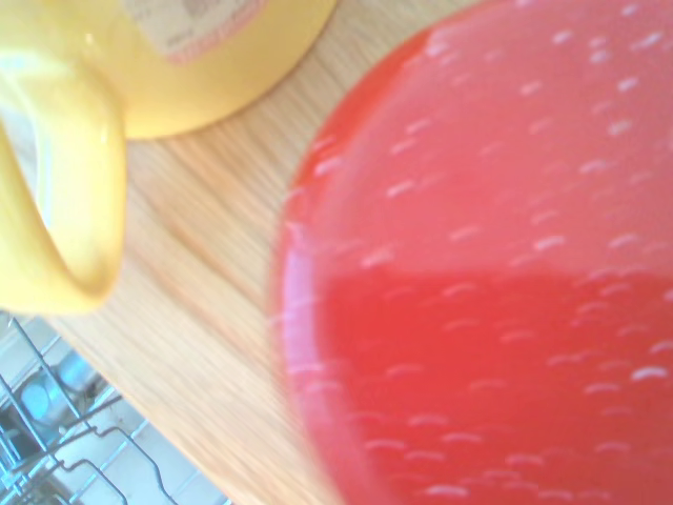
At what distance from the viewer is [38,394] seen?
1.440 feet

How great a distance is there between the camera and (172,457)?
445 mm

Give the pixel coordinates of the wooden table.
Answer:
[200,315]

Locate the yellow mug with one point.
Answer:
(104, 104)

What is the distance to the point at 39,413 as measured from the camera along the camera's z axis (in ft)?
1.44

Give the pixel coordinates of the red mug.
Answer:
(494,274)

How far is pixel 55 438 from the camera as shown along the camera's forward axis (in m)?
0.44

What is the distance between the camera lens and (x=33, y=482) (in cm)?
43.0

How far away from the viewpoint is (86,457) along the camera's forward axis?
1.445 ft
